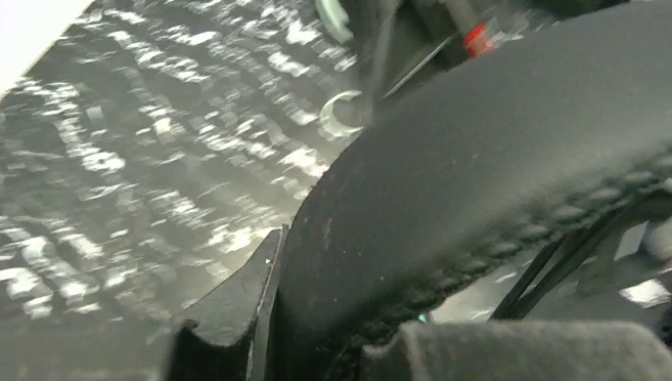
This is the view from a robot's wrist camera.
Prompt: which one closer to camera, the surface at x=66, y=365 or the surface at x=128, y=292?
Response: The surface at x=66, y=365

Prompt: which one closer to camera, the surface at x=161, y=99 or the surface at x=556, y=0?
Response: The surface at x=556, y=0

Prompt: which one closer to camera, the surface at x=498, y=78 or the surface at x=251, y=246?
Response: The surface at x=498, y=78

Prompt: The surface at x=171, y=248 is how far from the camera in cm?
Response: 52.2 cm

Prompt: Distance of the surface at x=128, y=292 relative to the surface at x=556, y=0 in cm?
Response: 50.5 cm

